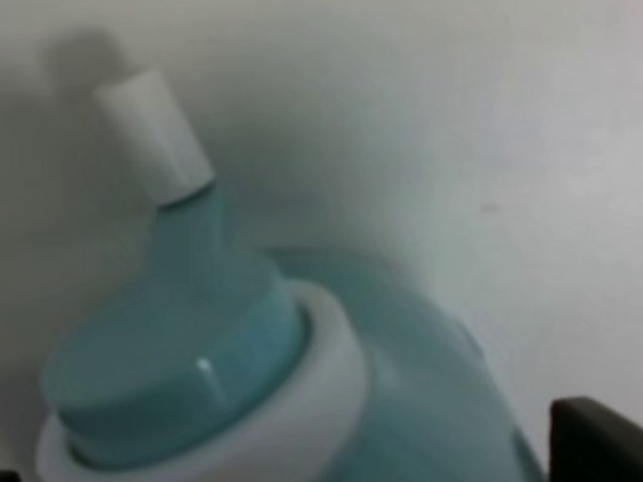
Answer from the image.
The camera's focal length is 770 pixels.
range to the spot at (17, 195) = 123 mm.
depth at the spot at (428, 78) = 122 mm.
the spot at (48, 270) distance from viewpoint = 128 mm.
the spot at (538, 47) depth (from camera) = 120 mm.
the spot at (6, 173) z-depth = 122 mm.
the spot at (373, 4) camera range = 116 mm.
depth of the spot at (566, 302) = 140 mm.
